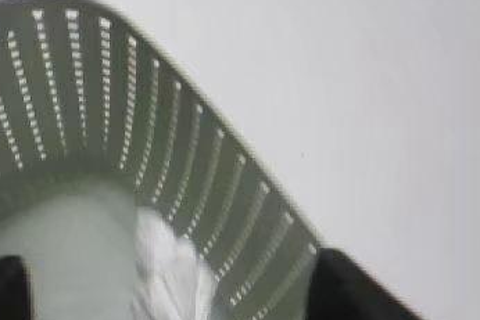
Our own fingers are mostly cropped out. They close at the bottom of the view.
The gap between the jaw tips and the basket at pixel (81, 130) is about 204 mm.
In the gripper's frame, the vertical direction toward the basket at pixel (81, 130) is down.
